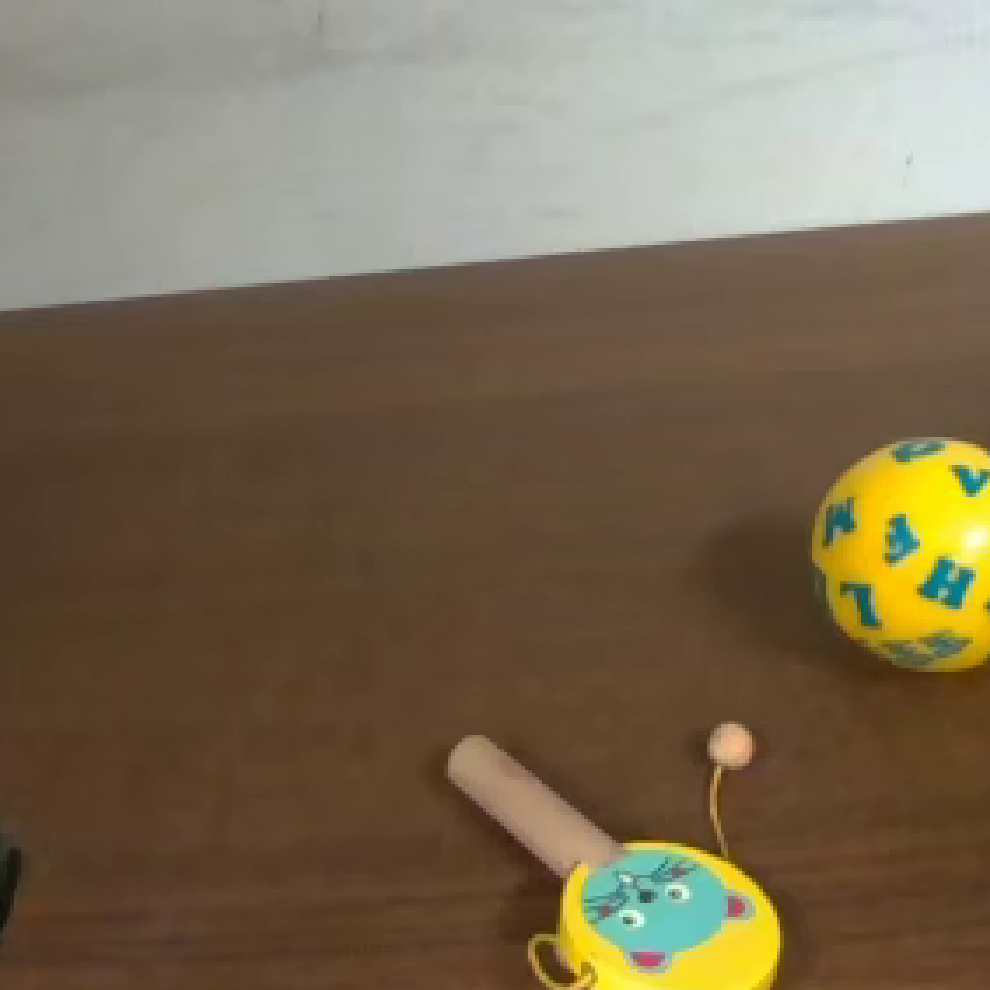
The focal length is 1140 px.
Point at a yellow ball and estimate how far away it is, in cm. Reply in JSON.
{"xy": [928, 540], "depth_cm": 31.4}
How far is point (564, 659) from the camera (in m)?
0.364
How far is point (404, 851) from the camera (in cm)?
30.7
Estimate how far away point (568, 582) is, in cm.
39.6
